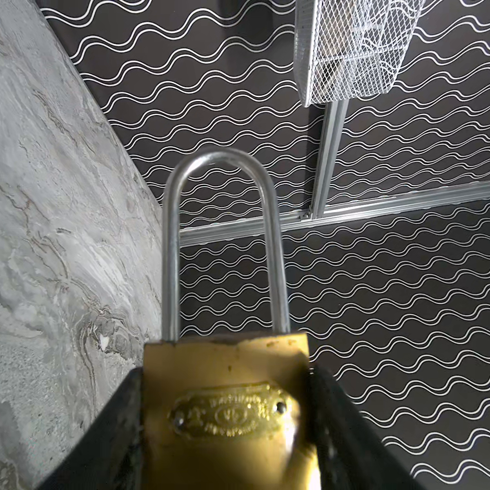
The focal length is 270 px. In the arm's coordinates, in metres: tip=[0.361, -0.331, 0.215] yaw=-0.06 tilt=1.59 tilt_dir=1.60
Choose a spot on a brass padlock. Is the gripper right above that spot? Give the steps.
Brass padlock: at (226, 407)
Spot straight below the gripper: (231, 387)
Error right in the picture ~ -0.003 m
Error up in the picture ~ -0.008 m
Picture right, in the arm's axes = (cos(yaw), sin(yaw)) = (cos(-0.06), sin(-0.06)) = (0.998, -0.060)
Picture up, in the arm's axes = (-sin(yaw), cos(yaw)) = (0.060, 0.998)
Move = error right * picture right + error up * picture up = -0.003 * (0.998, -0.060) + (-0.008) * (0.060, 0.998) = (-0.003, -0.008) m
Target = tip + move = (0.361, -0.331) + (-0.003, -0.008) = (0.358, -0.339) m
Length of the move = sqrt((-0.003)**2 + (-0.008)**2) = 0.009 m
Lined up (within 0.02 m)? 0.009 < 0.02, so yes
